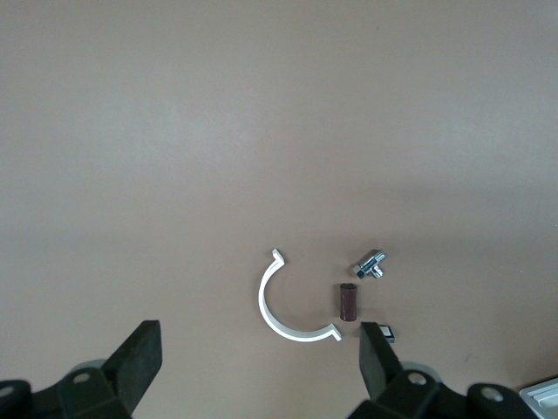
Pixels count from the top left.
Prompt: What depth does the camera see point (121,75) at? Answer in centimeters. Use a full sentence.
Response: The camera is separated from point (121,75) by 57.2 centimeters.

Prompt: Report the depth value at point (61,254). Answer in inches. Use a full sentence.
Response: Point (61,254) is at a depth of 24.6 inches.

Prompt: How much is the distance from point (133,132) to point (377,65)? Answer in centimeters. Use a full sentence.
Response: The straight-line distance between point (133,132) and point (377,65) is 42.9 centimeters.

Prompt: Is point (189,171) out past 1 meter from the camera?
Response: no

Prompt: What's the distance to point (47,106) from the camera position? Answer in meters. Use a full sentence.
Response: Point (47,106) has a depth from the camera of 0.585 meters.

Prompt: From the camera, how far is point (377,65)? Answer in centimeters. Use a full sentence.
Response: The camera sees point (377,65) at a depth of 55.2 centimeters.

